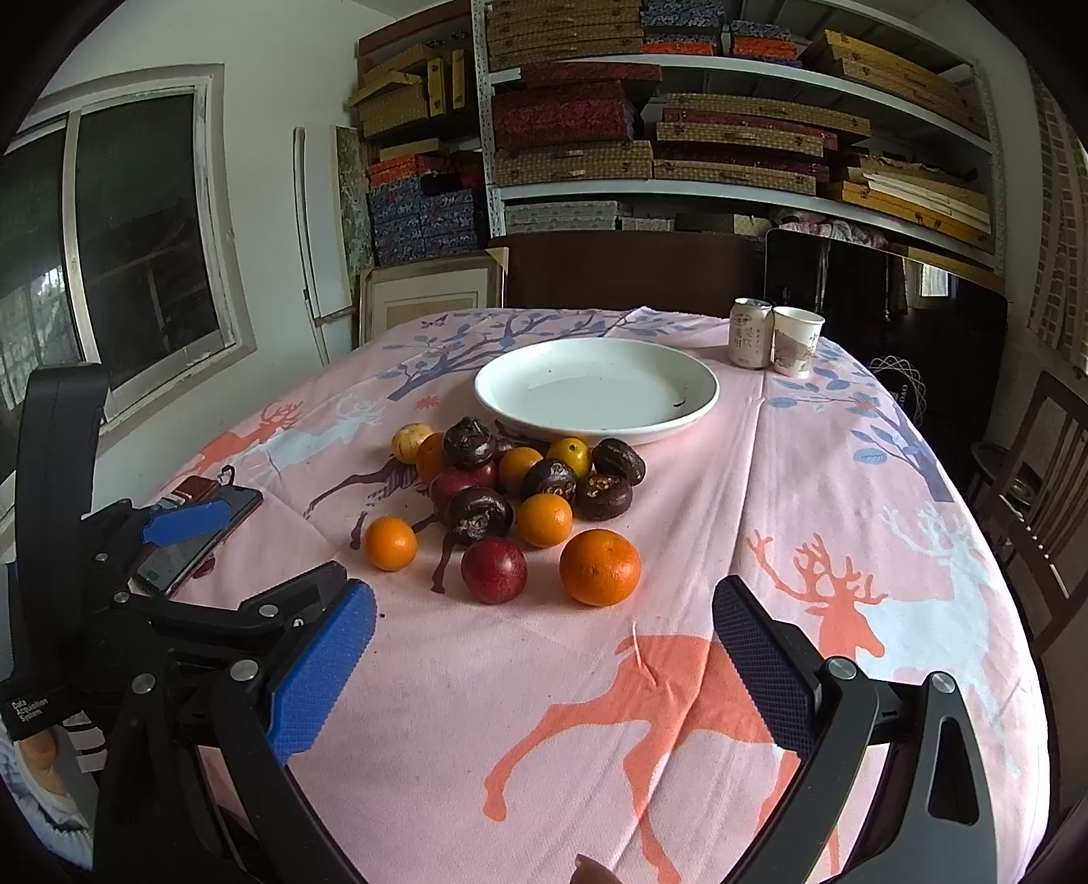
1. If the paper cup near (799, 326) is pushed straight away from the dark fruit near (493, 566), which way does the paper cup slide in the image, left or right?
Right
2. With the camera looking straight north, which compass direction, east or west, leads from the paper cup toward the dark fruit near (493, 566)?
West
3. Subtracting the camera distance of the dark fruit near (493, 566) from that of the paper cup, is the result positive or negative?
Positive
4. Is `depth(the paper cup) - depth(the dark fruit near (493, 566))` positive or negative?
Positive
